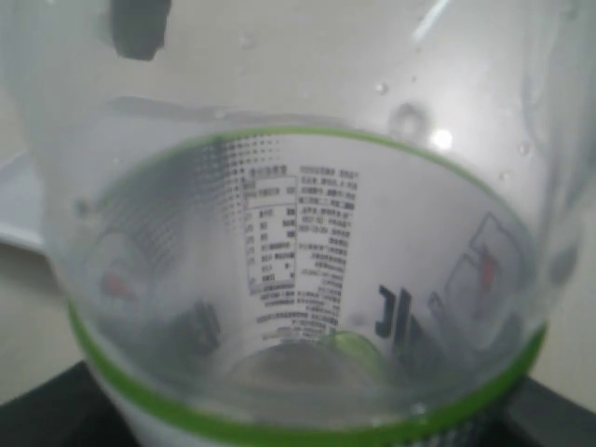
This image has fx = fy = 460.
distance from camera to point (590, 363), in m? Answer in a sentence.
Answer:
From the viewpoint of this photo, point (590, 363) is 0.213 metres away.
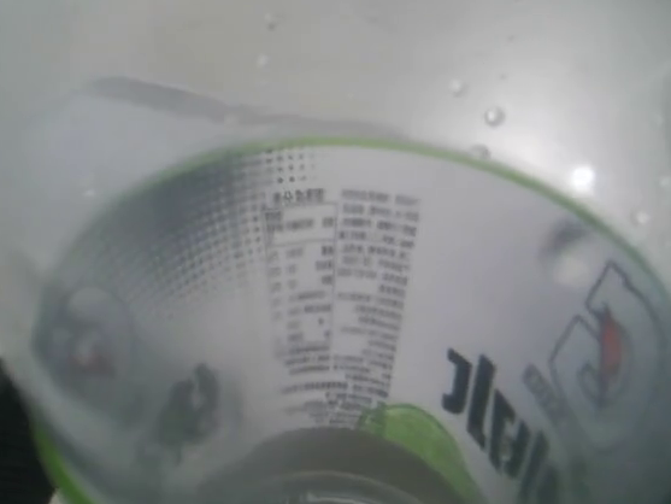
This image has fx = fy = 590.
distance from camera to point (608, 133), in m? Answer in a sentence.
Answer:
From the viewpoint of this photo, point (608, 133) is 0.380 metres away.
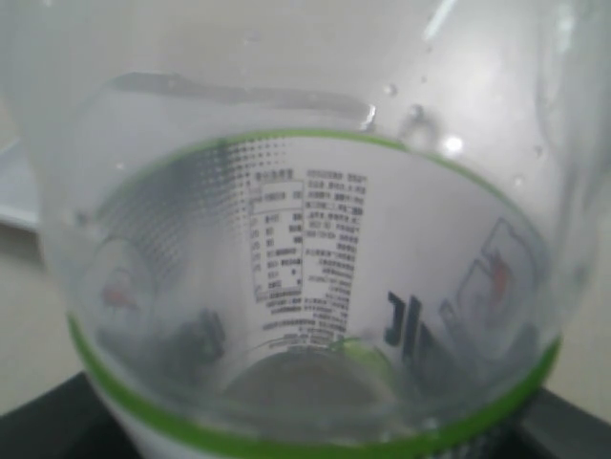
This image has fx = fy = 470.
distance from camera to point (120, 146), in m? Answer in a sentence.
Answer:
From the viewpoint of this photo, point (120, 146) is 0.365 metres away.
